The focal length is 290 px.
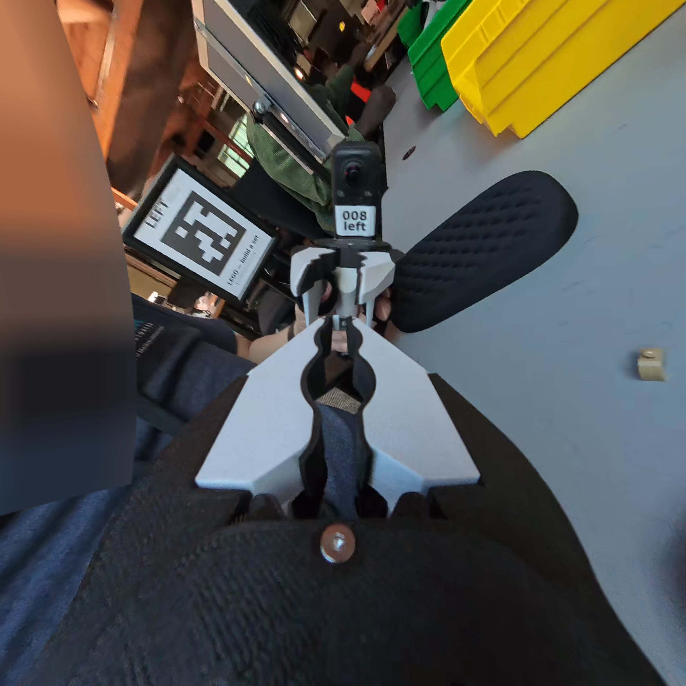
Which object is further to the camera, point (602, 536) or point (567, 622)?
point (602, 536)

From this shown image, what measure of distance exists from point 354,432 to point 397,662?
285 millimetres

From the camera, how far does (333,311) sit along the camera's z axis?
27.8 cm

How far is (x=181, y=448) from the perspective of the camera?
71 millimetres

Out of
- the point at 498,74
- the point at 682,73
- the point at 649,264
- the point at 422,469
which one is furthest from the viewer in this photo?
the point at 498,74

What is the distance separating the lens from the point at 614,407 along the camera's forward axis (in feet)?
0.498

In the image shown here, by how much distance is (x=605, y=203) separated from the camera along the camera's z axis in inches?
8.31

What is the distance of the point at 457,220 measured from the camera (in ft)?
1.017

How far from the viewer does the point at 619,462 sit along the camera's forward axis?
14.0 cm

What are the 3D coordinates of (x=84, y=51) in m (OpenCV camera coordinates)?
(-3.109, -3.514, 3.467)

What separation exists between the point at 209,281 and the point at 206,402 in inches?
22.23

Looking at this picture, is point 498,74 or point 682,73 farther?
point 498,74

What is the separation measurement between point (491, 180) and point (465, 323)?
0.195 m

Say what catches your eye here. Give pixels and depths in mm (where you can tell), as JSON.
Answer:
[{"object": "grey plate", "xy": [339, 322]}, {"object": "tan brick", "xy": [650, 365], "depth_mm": 142}]

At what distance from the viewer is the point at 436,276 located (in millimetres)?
294

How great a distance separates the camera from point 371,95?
938 millimetres

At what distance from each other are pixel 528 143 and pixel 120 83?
5.452 m

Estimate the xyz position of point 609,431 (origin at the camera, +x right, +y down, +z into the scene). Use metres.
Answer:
(0.138, 0.046, 0.149)
